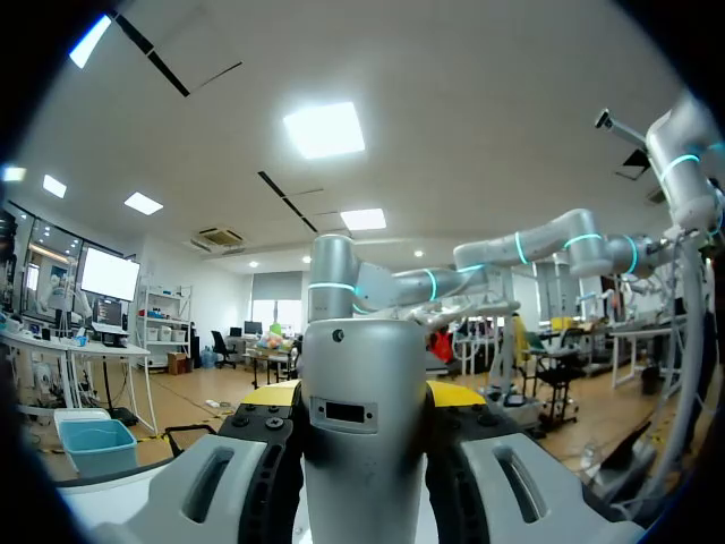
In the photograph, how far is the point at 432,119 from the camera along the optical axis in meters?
1.65

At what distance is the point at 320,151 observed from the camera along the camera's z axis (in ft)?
6.44

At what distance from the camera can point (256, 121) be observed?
5.075 feet

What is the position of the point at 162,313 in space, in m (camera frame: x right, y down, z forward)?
(-3.832, 0.609, 3.216)

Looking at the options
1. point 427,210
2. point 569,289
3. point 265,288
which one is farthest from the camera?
point 265,288

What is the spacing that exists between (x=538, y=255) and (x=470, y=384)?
3.48 meters

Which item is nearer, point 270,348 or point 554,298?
point 270,348

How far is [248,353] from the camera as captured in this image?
2.04 meters

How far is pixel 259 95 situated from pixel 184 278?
434.5 centimetres

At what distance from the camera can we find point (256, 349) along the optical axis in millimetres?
2121

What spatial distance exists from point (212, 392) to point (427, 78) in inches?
167.71

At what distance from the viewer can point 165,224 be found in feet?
9.67

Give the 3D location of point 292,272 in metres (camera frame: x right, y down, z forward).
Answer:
(-1.821, -0.196, 5.606)

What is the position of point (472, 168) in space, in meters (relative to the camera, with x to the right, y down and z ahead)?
(1.155, -1.241, 2.260)

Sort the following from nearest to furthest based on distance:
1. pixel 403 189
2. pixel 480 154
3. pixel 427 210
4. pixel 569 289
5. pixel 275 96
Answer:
pixel 275 96 → pixel 480 154 → pixel 403 189 → pixel 427 210 → pixel 569 289

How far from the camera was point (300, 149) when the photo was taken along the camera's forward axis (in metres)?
1.89

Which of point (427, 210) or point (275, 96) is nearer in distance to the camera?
point (275, 96)

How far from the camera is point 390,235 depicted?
13.496 ft

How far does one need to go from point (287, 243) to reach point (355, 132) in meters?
3.02

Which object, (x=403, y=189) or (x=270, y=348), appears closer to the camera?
(x=270, y=348)

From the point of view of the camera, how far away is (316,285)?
471 millimetres

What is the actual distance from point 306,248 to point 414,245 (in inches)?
79.30

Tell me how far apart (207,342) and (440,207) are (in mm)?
5454
